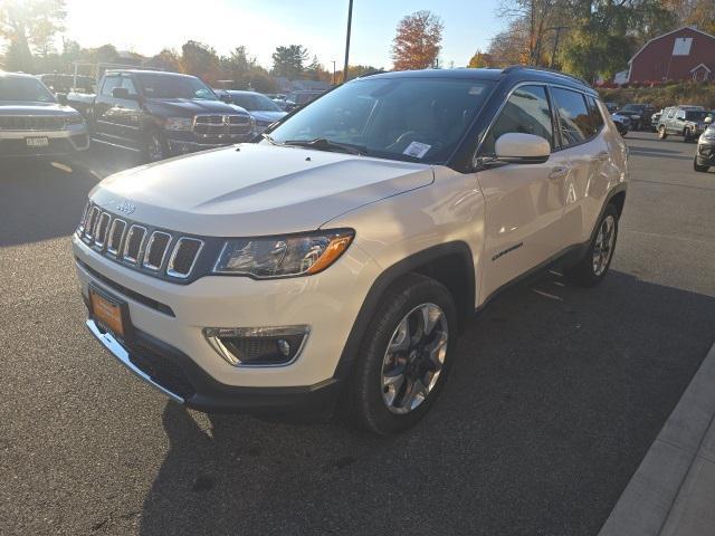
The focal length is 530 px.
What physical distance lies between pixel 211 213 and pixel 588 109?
12.0 ft

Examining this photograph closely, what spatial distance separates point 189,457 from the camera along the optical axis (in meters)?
2.50

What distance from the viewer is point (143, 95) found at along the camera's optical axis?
9945 millimetres

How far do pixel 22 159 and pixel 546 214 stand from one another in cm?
910

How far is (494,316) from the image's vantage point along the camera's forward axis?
166 inches

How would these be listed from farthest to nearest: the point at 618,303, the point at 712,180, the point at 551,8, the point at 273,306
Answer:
1. the point at 551,8
2. the point at 712,180
3. the point at 618,303
4. the point at 273,306

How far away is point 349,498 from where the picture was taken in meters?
2.28

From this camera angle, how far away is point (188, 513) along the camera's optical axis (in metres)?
2.17

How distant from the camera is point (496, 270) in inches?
122

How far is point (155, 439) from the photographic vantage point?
2602 millimetres

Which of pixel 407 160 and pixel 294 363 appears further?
pixel 407 160

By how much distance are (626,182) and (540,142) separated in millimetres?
2760

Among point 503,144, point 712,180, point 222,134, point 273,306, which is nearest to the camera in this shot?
point 273,306

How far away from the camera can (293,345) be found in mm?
2096

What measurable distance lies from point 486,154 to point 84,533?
101 inches

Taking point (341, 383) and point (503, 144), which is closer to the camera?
point (341, 383)

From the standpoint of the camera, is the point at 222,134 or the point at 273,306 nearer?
the point at 273,306

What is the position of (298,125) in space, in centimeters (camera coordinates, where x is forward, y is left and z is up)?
(370, 41, 99)

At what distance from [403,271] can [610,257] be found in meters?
3.58

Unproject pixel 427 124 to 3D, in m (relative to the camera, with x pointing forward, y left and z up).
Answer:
(3.15, -0.41, 0.85)

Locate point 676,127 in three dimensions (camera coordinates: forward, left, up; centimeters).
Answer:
(2795, -1677, 737)

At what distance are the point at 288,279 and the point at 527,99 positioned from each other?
228cm

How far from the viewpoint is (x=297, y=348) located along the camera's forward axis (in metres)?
2.10
